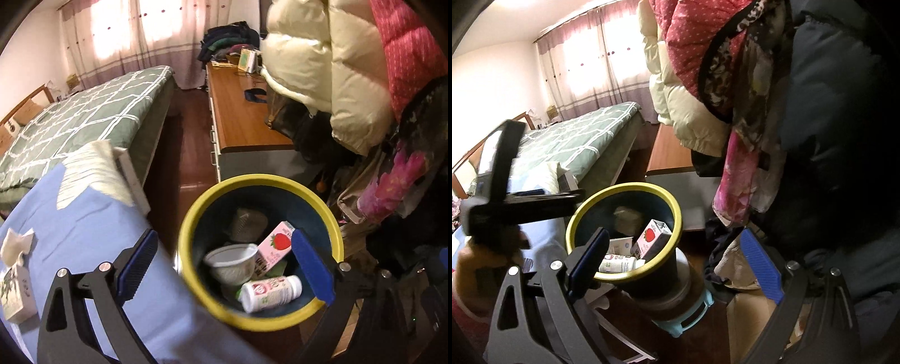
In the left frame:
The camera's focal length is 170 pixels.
between the blue-covered desk @ (84,224) and the white cup @ (231,263) which is further from camera
A. the white cup
B. the blue-covered desk

A

Report the depth value at the strawberry carton @ (273,249).
A. 28 cm
B. 18 cm

A

what depth is the brown tray @ (247,226) at
A. 32 cm
B. 70 cm
C. 334 cm
D. 152 cm

A

